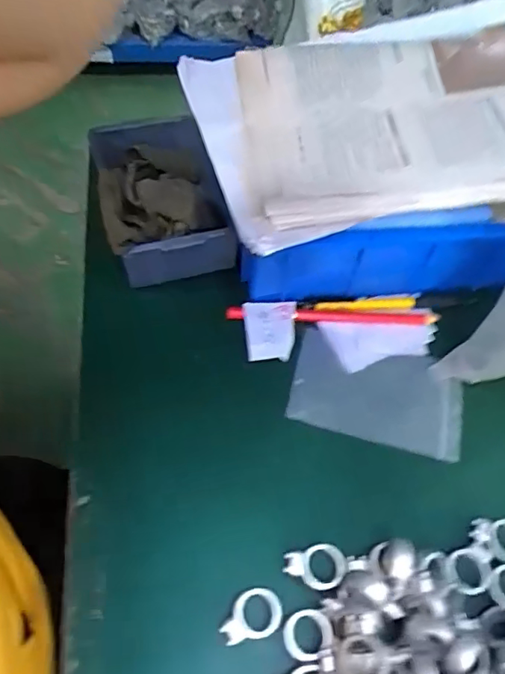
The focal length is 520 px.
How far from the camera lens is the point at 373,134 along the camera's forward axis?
38.7 cm

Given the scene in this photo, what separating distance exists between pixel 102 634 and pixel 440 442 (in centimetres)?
24.9

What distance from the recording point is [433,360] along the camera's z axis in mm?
407

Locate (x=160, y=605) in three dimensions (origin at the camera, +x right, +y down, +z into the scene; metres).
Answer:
(-0.055, 0.159, 0.309)

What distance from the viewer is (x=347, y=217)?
346mm

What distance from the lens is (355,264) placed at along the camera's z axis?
39.1 centimetres

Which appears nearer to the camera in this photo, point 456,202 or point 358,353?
point 456,202

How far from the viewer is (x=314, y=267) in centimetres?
38.8

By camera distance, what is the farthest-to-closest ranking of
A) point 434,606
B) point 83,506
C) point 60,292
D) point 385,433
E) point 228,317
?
point 60,292, point 228,317, point 385,433, point 83,506, point 434,606

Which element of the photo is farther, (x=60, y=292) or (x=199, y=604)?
(x=60, y=292)

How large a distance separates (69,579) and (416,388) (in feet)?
0.89

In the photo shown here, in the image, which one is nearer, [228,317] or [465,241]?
[465,241]

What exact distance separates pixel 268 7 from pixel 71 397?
194.1 centimetres

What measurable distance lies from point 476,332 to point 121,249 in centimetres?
27.6

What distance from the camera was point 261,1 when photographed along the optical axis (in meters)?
2.26

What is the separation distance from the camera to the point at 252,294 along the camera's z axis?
1.353ft

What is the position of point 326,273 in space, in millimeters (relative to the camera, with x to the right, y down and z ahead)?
(56, -48, 396)

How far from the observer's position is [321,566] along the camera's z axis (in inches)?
12.51

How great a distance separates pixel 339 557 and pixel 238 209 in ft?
0.78

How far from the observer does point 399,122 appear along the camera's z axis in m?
0.39

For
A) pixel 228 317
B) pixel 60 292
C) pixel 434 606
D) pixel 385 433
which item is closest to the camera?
pixel 434 606

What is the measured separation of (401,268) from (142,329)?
213 mm

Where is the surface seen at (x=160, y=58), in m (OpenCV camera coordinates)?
(-0.408, -1.240, 2.323)
